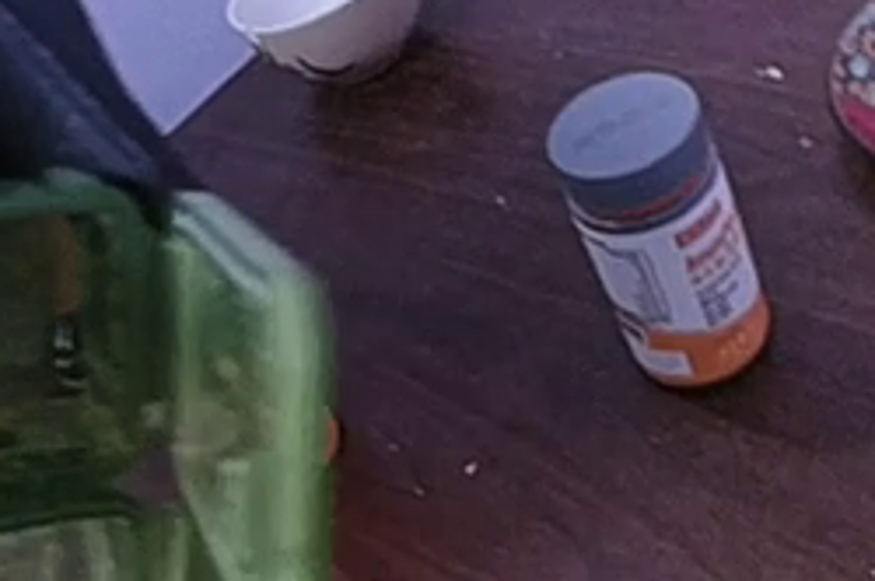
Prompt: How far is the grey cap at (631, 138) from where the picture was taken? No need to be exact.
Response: Close to 36 centimeters.

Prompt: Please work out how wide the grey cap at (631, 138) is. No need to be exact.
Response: Around 5 centimeters across.

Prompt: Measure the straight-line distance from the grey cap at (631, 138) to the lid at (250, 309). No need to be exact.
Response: Roughly 31 centimeters in a straight line.

